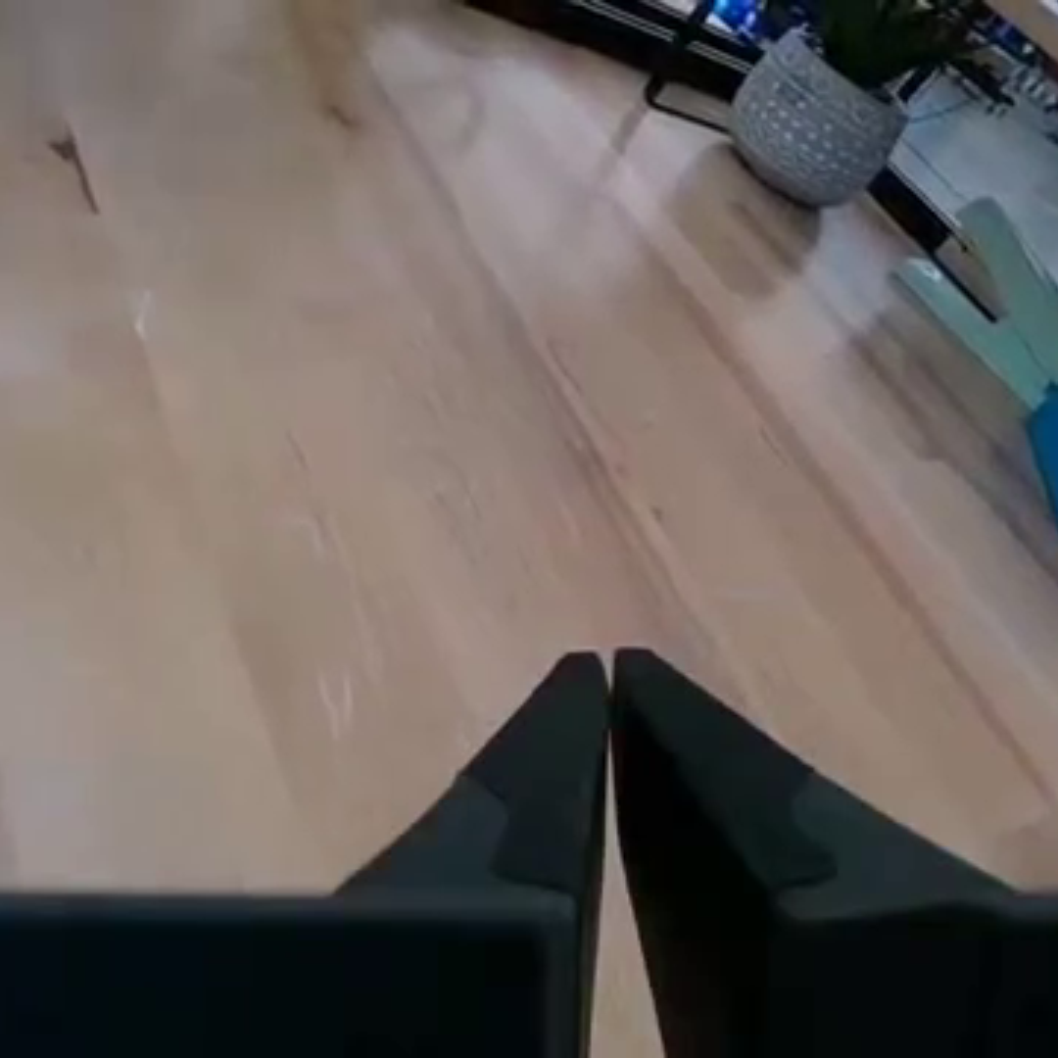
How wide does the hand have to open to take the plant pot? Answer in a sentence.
That'd be about 9.0cm.

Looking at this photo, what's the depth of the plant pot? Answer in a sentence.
Its depth is about 52.2cm.

